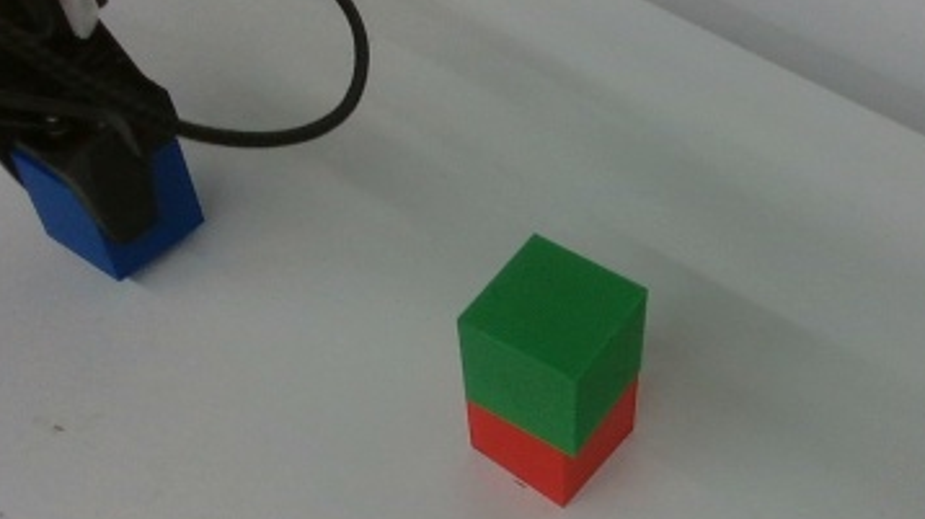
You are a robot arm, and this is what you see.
Operator: From this photo, how wide is the green cube?
1) 0.032 meters 2) 0.070 meters
Robot: 2
Operator: So how far away from us is the green cube in this picture?
1) 0.065 meters 2) 0.121 meters 3) 0.421 meters 4) 0.226 meters
Robot: 3
